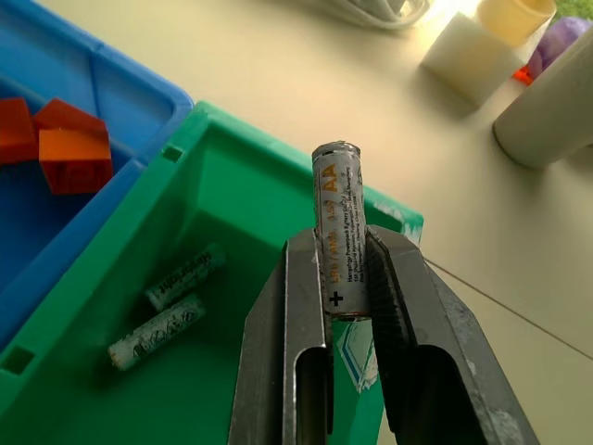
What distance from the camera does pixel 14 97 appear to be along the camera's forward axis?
194mm

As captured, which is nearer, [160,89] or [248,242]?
[160,89]

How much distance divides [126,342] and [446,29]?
382 mm

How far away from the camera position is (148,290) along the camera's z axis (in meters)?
0.184

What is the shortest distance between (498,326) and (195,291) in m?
0.218

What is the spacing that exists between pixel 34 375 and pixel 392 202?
160 millimetres

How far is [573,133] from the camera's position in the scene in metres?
0.320

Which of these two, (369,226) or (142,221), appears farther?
(142,221)

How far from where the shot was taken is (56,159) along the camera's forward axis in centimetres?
18.3

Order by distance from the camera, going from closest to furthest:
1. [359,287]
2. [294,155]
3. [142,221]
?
1. [359,287]
2. [142,221]
3. [294,155]

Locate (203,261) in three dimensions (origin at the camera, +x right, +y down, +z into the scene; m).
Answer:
(-0.048, 0.022, 0.197)

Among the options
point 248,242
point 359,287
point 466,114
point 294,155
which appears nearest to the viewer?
point 359,287

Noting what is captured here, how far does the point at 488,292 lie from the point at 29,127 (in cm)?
31.7

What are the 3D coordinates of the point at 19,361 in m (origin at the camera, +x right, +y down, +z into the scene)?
(-0.080, 0.041, 0.106)

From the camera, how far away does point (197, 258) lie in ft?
0.648

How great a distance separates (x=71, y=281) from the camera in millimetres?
120

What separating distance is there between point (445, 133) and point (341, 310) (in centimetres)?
32.4

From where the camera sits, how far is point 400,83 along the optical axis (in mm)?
367

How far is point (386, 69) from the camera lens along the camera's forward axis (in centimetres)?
37.0

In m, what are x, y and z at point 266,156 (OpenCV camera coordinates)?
(-0.012, -0.031, 0.175)

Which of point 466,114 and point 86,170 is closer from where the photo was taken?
point 86,170

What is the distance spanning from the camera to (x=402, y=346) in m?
0.061

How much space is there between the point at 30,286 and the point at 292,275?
10.4cm
